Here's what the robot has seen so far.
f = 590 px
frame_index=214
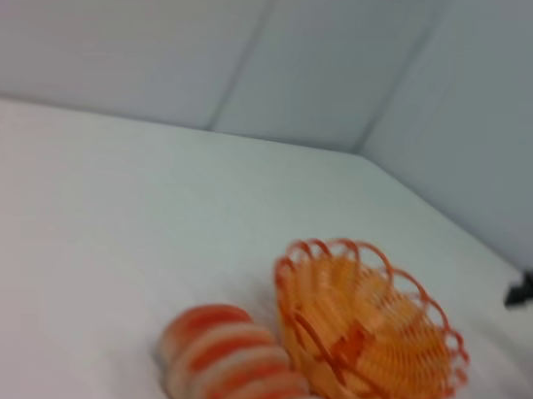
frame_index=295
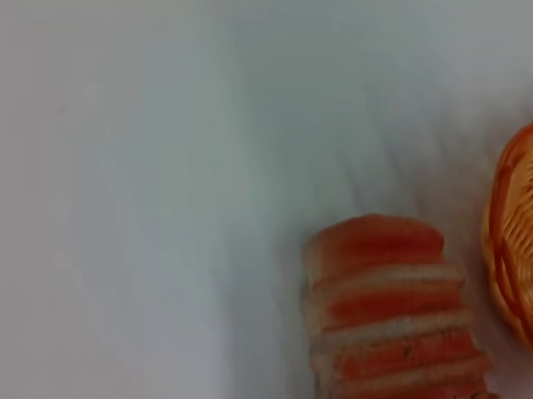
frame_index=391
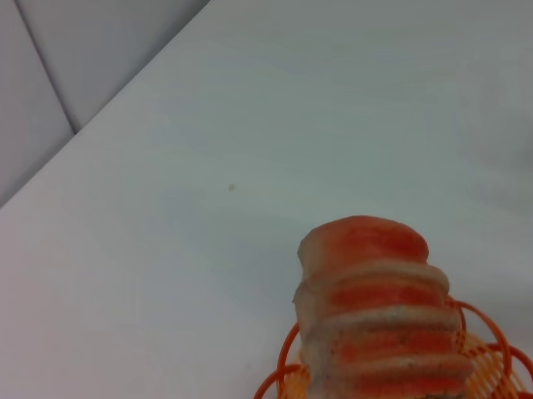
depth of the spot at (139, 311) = 13.6in
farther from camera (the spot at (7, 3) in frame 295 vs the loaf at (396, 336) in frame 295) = The spot at (7, 3) in frame 295
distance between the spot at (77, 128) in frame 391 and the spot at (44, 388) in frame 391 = 8.1in
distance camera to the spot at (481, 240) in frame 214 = 34.0in
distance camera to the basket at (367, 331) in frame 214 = 14.9in
